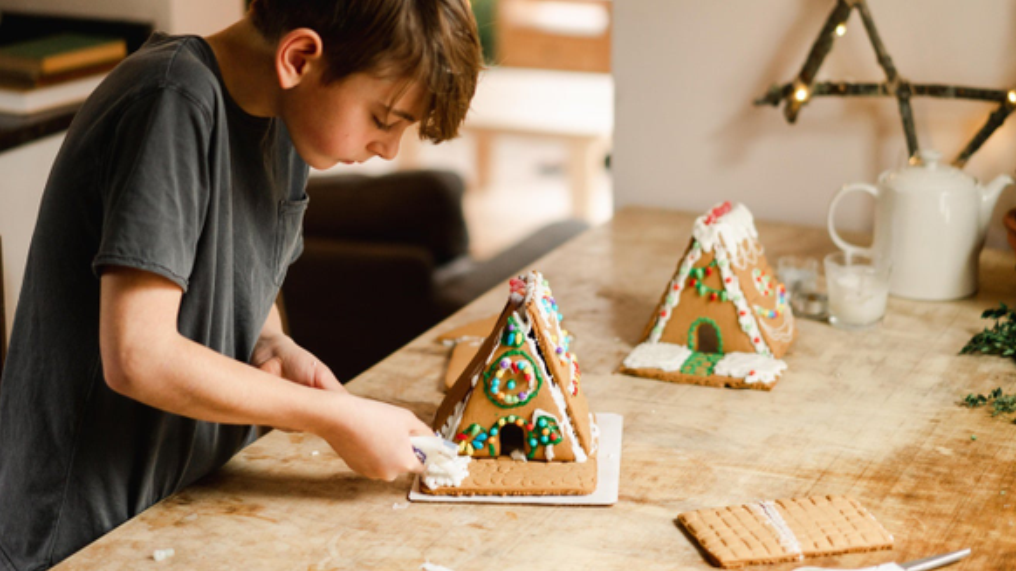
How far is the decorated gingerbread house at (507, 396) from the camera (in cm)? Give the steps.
Opposite edges: (532, 270), (532, 495)
Actual size ≈ 21.7 cm
Apparent size = 495 - 270 = 225 px
Focal length ≈ 1240 px
Distance = focal length · actual size / apparent size = 1240 · 21.7 / 225 = 119.6 cm
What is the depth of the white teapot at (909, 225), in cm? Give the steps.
Opposite edges: (833, 197), (981, 249)
Actual size ≈ 20.9 cm
Apparent size = √((981 - 833)² + (249 - 197)²) = 157 px
Distance = focal length · actual size / apparent size = 1240 · 20.9 / 157 = 165.1 cm
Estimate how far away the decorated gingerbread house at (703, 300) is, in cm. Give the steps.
Opposite edges: (723, 201), (723, 386)
Actual size ≈ 21.9 cm
Apparent size = 386 - 201 = 185 px
Distance = focal length · actual size / apparent size = 1240 · 21.9 / 185 = 146.8 cm
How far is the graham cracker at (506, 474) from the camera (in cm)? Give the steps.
Opposite edges: (418, 481), (596, 479)
Actual size ≈ 16.5 cm
Apparent size = √((596 - 418)² + (481 - 479)²) = 178 px
Distance = focal length · actual size / apparent size = 1240 · 16.5 / 178 = 114.9 cm
